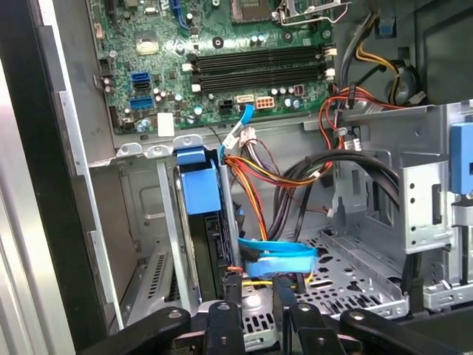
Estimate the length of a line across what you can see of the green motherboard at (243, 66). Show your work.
Real size ≈ 24.0 cm
Endpoints: (99, 66), (330, 66)
Apparent size = 330 - 99 = 231 px
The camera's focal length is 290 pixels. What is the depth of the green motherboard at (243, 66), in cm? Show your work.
Distance from the camera = focal length × real size / apparent size = 290 × 24.0 / 231 = 30.1 cm
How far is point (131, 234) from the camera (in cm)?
33.4
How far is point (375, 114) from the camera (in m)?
0.26
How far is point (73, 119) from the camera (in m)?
0.16
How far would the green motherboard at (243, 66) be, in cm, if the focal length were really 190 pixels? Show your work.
Distance from the camera = focal length × real size / apparent size = 190 × 24.0 / 231 = 19.7 cm
